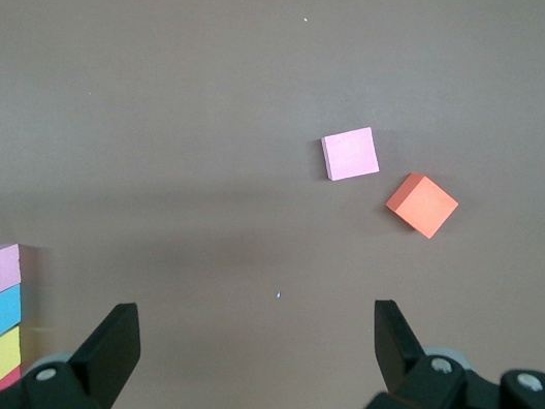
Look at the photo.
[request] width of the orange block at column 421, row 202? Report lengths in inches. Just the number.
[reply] 2.8
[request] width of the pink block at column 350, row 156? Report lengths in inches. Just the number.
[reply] 2.6
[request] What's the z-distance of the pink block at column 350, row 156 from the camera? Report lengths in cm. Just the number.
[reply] 53.1
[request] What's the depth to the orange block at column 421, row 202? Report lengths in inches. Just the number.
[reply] 20.8
